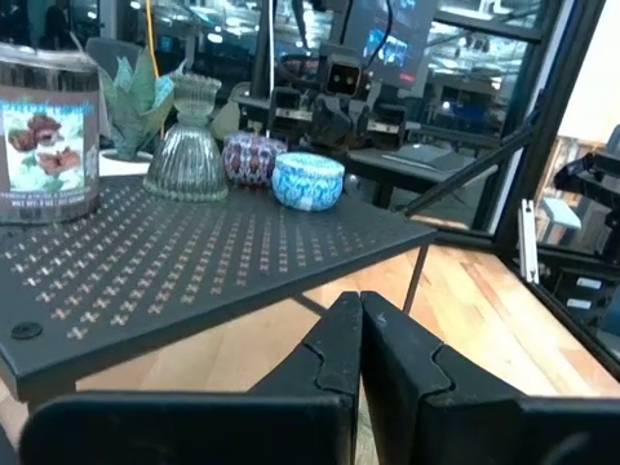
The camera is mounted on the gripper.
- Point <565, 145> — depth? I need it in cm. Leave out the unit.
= 296.4
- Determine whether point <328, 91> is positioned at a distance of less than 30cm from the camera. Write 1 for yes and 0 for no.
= 0
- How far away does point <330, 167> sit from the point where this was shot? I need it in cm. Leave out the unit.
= 36.2
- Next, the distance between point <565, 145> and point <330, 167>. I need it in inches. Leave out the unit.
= 127.0
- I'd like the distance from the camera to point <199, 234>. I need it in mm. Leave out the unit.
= 273
